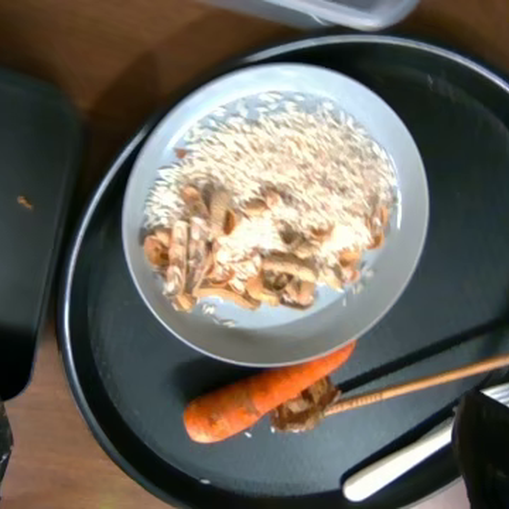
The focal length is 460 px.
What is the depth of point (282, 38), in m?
0.255
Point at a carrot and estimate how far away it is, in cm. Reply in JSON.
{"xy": [224, 412], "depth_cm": 30.7}
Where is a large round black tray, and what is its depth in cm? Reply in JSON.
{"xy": [494, 297], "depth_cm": 33.7}
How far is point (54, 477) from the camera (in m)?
0.340
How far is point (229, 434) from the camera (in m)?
0.312
